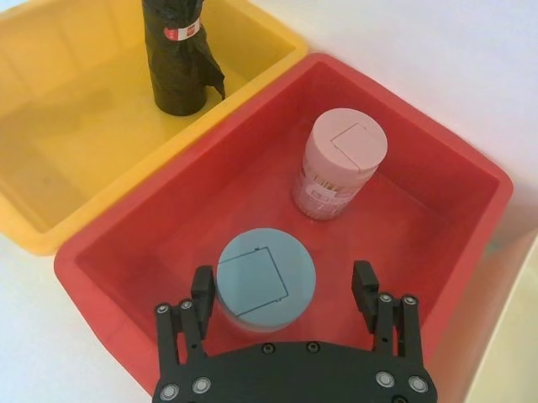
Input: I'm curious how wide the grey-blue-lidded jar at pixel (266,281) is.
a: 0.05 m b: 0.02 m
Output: a
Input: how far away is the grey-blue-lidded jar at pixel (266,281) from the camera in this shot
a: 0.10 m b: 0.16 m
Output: b
